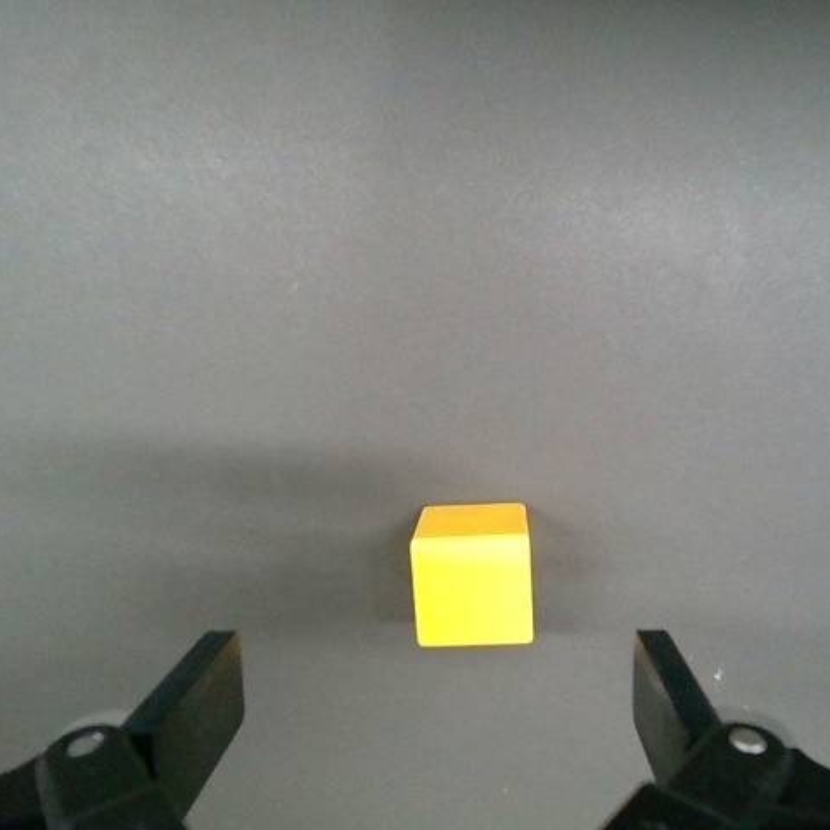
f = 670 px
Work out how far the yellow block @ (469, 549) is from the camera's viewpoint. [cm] Approximately 27.7 centimeters
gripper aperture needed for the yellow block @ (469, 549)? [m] Approximately 0.048 meters
